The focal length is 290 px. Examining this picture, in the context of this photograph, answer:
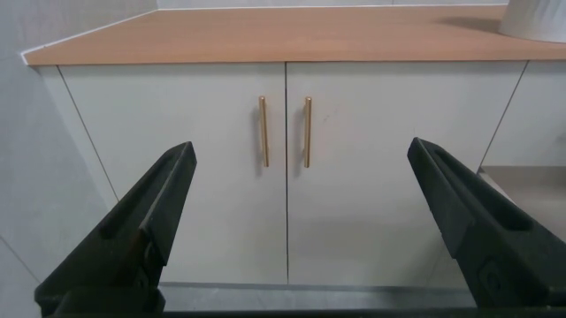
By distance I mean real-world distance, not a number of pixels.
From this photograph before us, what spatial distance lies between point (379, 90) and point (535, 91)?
284 mm

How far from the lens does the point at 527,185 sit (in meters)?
0.638

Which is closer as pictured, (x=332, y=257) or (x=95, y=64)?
(x=95, y=64)

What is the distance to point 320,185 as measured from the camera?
0.645 metres

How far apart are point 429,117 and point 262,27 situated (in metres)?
0.409

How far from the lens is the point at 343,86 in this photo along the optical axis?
50.9 centimetres

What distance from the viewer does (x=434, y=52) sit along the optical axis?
470mm

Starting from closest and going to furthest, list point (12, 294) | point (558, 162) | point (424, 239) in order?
1. point (12, 294)
2. point (558, 162)
3. point (424, 239)

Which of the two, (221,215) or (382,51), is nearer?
(382,51)

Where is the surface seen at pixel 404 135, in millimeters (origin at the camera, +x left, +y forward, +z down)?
(-237, 565, -53)

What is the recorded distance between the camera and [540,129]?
0.562m

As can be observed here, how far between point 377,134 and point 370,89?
3.81 inches

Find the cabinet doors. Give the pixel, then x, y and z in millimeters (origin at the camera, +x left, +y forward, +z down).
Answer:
[283, 177], at (1, 631, 32)

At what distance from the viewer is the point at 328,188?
2.125ft

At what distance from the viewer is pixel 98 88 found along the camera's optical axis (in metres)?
0.520

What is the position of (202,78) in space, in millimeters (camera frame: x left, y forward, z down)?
(144, 504, -149)

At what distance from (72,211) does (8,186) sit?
0.145 meters

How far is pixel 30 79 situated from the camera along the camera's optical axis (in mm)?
494
